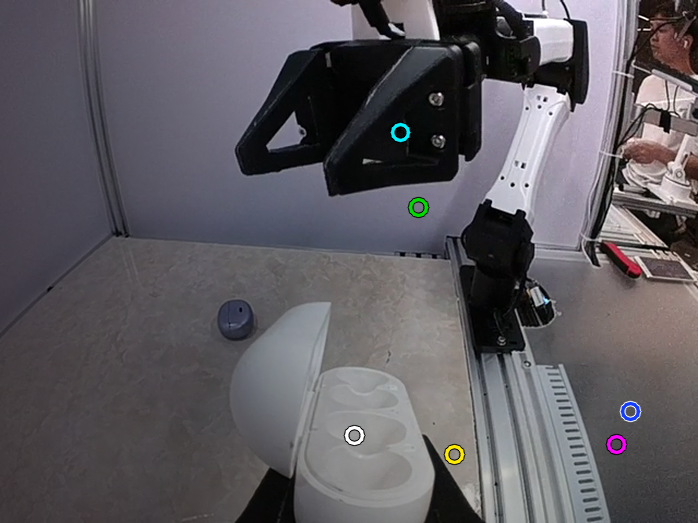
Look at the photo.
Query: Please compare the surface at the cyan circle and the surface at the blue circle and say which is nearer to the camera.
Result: The surface at the cyan circle
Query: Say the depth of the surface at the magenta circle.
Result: Roughly 31.7 cm
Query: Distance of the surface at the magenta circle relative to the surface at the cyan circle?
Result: Roughly 40.0 cm
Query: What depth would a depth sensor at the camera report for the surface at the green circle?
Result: Roughly 70.6 cm
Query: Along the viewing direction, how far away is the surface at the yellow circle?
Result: Roughly 33.6 cm
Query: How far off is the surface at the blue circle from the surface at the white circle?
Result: Roughly 46.3 cm
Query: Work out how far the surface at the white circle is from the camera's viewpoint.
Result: Roughly 6.5 cm
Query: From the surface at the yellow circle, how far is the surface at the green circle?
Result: Roughly 47.1 cm
